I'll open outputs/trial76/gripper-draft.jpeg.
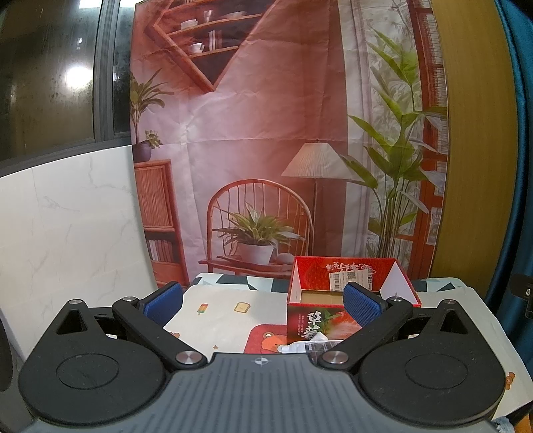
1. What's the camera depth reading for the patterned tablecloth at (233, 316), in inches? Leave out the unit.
24.9
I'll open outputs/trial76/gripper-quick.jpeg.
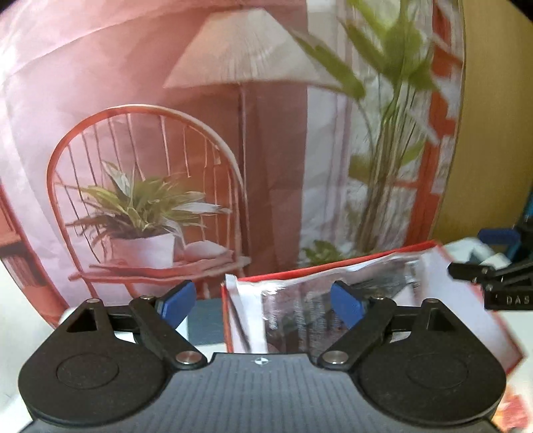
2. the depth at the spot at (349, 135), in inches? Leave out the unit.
16.1
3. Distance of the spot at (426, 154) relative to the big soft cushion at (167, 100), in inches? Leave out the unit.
19.2
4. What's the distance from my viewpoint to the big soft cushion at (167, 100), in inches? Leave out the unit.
12.7
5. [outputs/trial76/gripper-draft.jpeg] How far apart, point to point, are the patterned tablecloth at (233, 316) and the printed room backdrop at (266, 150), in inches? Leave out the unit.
20.6
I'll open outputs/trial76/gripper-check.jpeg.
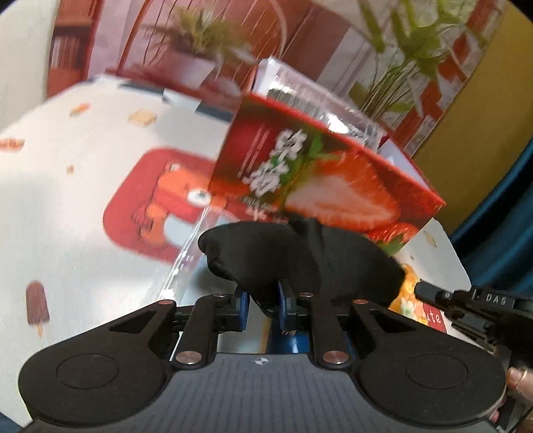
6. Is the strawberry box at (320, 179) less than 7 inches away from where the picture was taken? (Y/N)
N.
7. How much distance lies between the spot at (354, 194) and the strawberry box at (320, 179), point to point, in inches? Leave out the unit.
1.8
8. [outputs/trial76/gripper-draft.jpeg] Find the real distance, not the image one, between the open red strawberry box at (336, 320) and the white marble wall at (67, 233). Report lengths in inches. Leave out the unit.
43.3
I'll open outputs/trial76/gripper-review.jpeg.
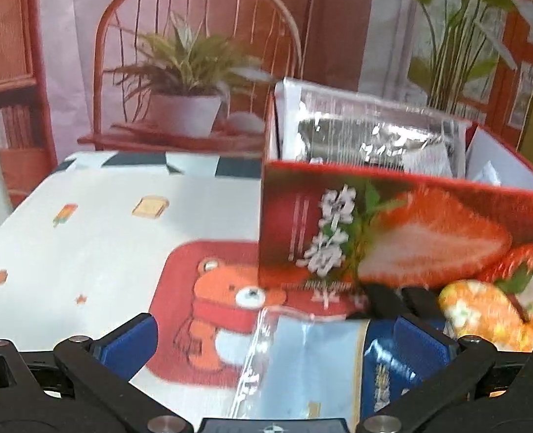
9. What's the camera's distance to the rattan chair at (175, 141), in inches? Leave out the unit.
27.1
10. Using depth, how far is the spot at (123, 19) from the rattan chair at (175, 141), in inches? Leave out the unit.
10.3
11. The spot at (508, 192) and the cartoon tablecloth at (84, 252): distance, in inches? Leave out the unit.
16.0
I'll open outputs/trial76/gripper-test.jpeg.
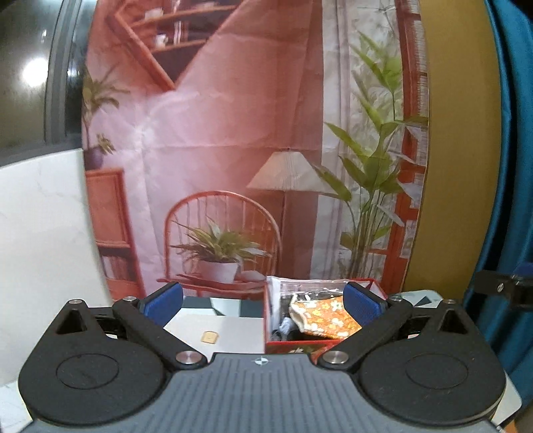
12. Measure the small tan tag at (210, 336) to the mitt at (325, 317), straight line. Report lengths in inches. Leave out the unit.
11.4
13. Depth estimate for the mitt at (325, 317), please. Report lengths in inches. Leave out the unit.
19.5
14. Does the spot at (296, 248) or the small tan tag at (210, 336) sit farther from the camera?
spot at (296, 248)
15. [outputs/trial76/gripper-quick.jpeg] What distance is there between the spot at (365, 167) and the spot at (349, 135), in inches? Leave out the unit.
3.1
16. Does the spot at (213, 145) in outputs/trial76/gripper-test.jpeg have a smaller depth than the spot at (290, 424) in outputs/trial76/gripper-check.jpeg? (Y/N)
N.
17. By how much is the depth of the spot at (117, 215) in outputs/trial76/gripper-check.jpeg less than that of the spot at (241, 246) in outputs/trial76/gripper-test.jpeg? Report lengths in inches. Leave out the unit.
23.6
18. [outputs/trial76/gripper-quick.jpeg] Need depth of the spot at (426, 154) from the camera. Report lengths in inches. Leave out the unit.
16.2
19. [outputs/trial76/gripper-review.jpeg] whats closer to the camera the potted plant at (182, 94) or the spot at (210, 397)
spot at (210, 397)
